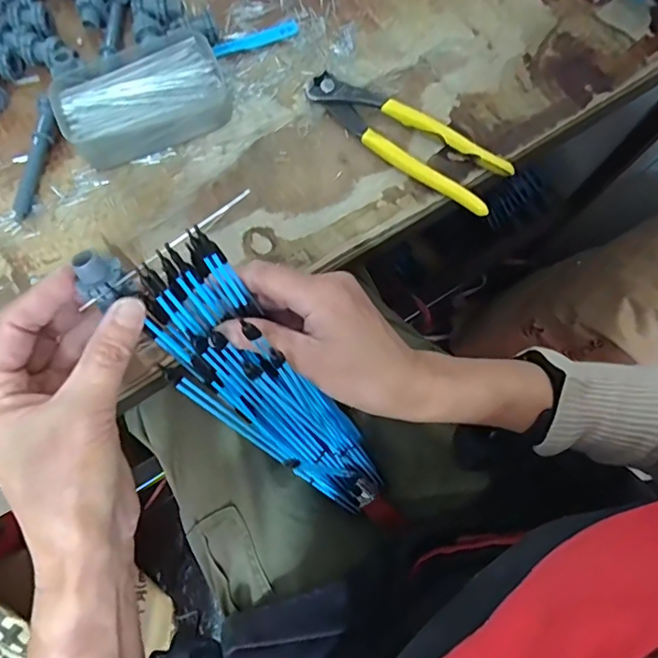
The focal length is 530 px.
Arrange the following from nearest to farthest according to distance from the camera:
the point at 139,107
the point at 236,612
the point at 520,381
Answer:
the point at 520,381
the point at 139,107
the point at 236,612

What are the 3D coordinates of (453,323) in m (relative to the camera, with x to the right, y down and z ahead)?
(0.285, -0.012, 1.210)

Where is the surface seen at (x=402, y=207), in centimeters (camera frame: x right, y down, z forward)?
(5.5, -9.1, 39.7)

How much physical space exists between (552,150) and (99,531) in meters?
1.062

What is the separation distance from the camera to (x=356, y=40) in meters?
0.437

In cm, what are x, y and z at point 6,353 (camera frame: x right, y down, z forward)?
(-14.9, 1.1, 24.5)

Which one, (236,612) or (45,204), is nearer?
(45,204)

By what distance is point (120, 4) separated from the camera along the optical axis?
16.75 inches

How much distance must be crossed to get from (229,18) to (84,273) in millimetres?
302

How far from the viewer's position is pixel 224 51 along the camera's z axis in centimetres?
42.9

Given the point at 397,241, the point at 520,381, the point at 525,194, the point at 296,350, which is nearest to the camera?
the point at 296,350

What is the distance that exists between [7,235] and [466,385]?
0.339 m

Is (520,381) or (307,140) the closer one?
(520,381)

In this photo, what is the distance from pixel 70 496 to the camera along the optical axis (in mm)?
231

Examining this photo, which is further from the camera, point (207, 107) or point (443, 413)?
point (207, 107)

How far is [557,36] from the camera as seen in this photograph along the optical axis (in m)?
0.445

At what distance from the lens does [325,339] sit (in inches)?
11.77

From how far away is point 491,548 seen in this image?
426 mm

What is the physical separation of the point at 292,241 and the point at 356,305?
0.112 m

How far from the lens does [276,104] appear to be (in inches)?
16.53

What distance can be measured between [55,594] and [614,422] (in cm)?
34.1

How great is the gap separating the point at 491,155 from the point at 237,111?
19.8 cm

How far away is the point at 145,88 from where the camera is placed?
0.386 m
